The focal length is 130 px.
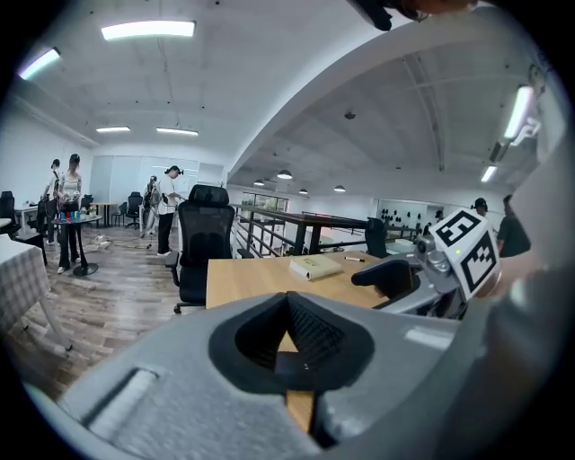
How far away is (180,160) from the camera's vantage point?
3.599 meters

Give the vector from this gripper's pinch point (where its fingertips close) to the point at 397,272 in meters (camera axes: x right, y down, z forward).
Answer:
(0.163, 0.017, 0.060)

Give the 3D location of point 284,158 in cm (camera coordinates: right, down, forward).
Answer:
(-12.9, -309.8, 567.6)

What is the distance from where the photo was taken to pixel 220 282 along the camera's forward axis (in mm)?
440

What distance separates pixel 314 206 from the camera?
7.369 m

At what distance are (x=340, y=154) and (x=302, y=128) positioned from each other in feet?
6.707

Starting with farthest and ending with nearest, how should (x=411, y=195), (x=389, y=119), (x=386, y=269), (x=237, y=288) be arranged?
(x=411, y=195), (x=389, y=119), (x=237, y=288), (x=386, y=269)

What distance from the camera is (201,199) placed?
106.9 centimetres

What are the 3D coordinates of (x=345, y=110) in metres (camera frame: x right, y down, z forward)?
(1.410, -2.856, 2.518)

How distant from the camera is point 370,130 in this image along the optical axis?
301.0 centimetres

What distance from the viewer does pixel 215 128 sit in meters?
3.731

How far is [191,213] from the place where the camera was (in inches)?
40.66

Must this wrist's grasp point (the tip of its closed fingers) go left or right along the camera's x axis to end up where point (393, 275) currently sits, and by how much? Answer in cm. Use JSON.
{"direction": "right", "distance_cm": 16.0}

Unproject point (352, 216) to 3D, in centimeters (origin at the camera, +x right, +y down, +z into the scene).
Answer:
(324.8, -57.5, 633.3)

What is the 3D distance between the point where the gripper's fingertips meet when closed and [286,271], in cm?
52.7

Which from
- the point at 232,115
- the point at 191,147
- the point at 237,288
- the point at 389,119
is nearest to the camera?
the point at 237,288

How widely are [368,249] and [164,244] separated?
325.1 centimetres

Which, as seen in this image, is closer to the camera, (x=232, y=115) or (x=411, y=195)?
(x=232, y=115)

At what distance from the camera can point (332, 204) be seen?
22.519 ft

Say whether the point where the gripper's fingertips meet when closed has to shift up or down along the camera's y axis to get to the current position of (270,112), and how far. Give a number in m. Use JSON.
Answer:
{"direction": "up", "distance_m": 1.661}

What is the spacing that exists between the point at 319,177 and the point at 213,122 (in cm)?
542.7

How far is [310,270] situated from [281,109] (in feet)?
5.457

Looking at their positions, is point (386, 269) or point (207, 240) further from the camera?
point (207, 240)

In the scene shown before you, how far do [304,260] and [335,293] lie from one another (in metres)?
0.230

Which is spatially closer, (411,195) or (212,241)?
(212,241)

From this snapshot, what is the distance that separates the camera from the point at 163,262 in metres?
1.734

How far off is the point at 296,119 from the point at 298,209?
500.0 cm
